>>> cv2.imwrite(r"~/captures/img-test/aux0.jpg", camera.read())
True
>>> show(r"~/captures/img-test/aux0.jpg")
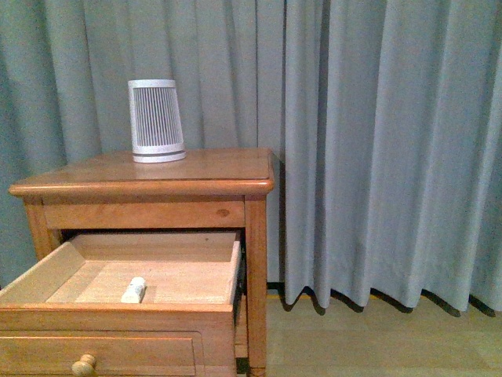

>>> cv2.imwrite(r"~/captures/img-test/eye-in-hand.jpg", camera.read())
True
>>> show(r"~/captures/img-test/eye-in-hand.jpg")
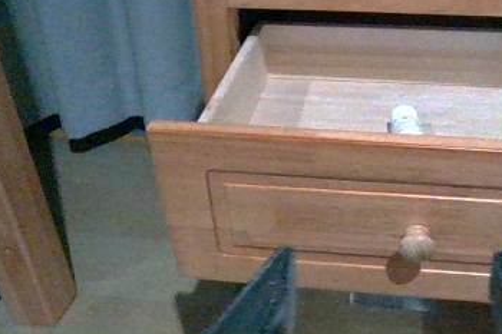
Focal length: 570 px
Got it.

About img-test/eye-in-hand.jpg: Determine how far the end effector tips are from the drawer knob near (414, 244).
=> Roughly 0.274 metres.
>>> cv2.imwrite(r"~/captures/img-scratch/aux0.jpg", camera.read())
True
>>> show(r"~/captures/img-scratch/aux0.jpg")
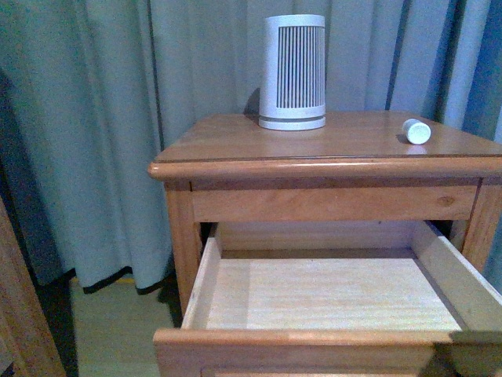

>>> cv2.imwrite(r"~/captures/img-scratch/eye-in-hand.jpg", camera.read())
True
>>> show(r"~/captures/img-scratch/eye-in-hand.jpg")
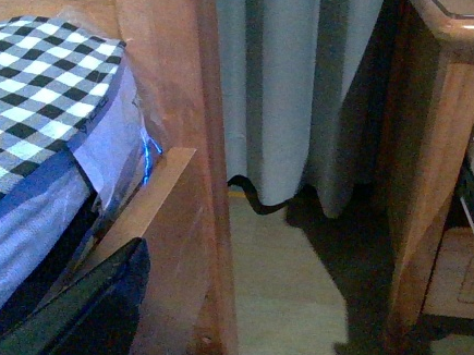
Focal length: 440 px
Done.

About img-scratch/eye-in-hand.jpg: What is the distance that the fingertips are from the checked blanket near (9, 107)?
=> Roughly 0.202 metres.
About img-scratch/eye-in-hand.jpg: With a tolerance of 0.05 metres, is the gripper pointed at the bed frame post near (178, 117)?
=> Nope.
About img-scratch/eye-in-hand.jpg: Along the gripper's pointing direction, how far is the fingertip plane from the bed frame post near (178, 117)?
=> Roughly 0.246 metres.
